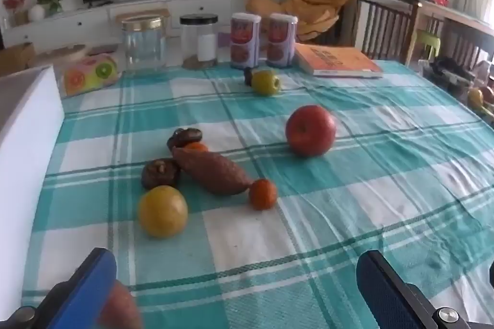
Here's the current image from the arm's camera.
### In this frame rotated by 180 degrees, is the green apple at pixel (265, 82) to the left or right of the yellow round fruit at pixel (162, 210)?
left

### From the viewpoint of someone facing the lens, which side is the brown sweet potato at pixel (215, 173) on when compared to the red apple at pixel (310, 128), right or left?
right

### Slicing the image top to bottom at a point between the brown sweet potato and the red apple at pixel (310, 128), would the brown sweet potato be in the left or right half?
left

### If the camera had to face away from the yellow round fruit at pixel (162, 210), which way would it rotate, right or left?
right

